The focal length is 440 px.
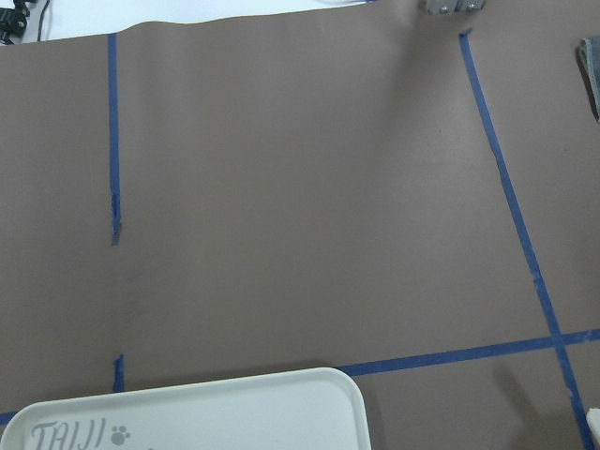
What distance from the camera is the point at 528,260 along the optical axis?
1.379 feet

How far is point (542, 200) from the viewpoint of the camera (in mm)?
439

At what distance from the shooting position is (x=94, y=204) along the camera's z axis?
1.440 ft

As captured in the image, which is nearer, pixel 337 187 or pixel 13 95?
pixel 337 187

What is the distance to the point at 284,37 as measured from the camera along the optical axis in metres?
0.501

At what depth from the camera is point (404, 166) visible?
0.451 metres

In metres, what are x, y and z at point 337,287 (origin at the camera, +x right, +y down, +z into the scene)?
(0.035, 0.057, 0.413)

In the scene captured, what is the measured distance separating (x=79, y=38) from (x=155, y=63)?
9.8 cm

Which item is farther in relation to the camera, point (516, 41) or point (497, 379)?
point (516, 41)

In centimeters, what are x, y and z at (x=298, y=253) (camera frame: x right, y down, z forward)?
(-0.2, 2.5, 42.3)

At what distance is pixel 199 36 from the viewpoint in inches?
19.74

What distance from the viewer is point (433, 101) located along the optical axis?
47.4 centimetres

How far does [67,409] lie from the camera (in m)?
0.376

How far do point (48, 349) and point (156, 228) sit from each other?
0.145 meters

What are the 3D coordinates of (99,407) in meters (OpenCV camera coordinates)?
(-0.174, 0.156, 0.378)

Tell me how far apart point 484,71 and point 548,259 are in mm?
217

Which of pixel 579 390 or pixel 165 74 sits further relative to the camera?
pixel 165 74

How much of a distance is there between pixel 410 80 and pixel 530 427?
0.361m

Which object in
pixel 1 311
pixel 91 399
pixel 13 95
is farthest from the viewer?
pixel 13 95

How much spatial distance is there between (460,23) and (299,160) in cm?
25.6

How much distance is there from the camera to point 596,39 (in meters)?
0.492

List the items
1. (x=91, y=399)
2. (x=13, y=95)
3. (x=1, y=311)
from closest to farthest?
(x=91, y=399), (x=1, y=311), (x=13, y=95)

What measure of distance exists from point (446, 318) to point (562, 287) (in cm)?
11.6
